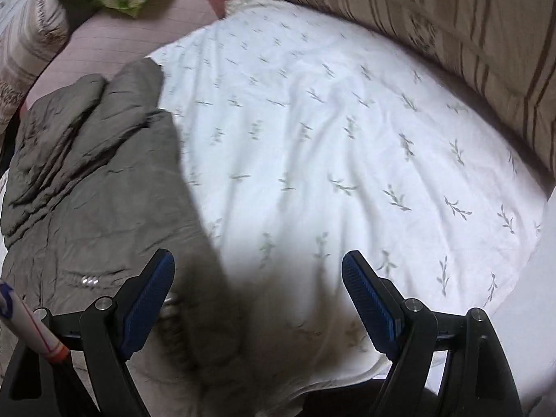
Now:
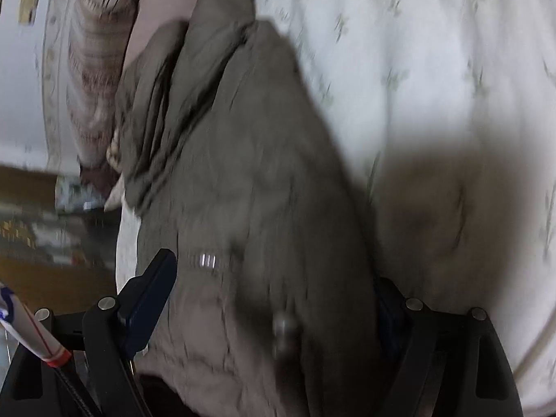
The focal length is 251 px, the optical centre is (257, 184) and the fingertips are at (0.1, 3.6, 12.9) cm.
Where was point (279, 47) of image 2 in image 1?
[173, 137]
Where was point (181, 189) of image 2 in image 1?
[67, 224]
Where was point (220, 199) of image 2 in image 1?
[108, 236]
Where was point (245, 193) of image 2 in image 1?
[132, 236]
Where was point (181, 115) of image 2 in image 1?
[79, 163]
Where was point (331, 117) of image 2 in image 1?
[194, 194]
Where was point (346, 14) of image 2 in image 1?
[222, 129]
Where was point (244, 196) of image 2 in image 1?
[130, 238]
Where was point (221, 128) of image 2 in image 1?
[118, 183]
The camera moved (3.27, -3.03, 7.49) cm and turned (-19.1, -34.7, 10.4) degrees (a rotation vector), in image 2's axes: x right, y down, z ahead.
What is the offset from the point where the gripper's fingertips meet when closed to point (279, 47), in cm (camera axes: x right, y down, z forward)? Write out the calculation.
In image 1: (173, 137)
Lens distortion: too large to triangulate
Estimated depth ≈ 16.8 cm
Right of the camera ≈ 1.6 cm
Down from the camera ≈ -10.3 cm
From the fingertips = (right, down, depth) − fingertips = (1.6, -10.3, 16.8) − (0.1, 3.6, 12.9) = (1.5, -13.9, 3.9) cm
Between the fingers? no
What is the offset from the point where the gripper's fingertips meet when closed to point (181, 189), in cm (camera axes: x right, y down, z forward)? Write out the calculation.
In image 1: (67, 224)
Lens distortion: too large to triangulate
Estimated depth ≈ 28.4 cm
Right of the camera ≈ -8.9 cm
Down from the camera ≈ 0.6 cm
From the fingertips = (right, down, depth) − fingertips = (-8.9, 0.6, 28.4) − (0.1, 3.6, 12.9) = (-9.0, -3.0, 15.5) cm
Between the fingers? no
